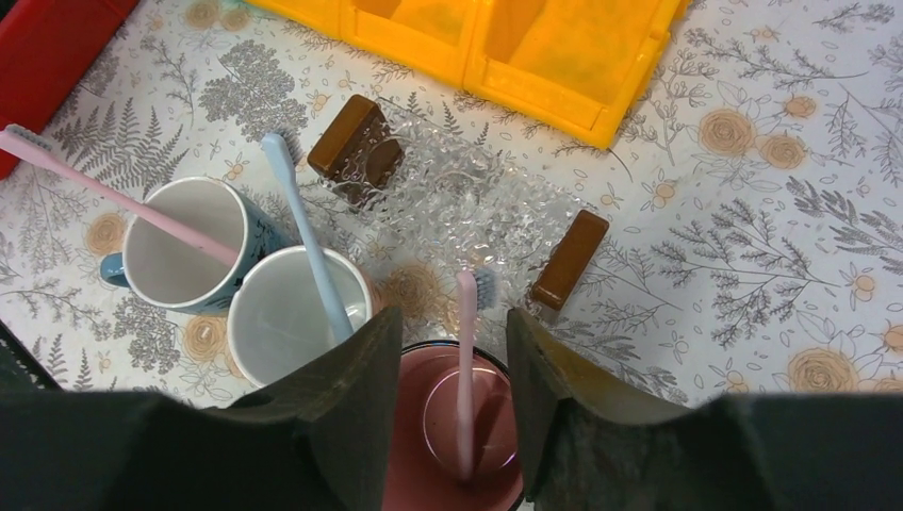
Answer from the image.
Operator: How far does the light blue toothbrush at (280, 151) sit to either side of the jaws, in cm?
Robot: left 8
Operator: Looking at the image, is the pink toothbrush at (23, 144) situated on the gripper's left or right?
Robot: left
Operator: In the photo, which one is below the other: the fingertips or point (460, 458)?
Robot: point (460, 458)
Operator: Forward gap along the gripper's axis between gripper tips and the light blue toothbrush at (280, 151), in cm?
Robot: 8
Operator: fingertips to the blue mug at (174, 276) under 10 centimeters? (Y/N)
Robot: N
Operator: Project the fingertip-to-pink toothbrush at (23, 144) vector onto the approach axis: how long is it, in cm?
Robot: 11
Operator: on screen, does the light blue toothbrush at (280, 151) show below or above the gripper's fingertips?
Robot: above
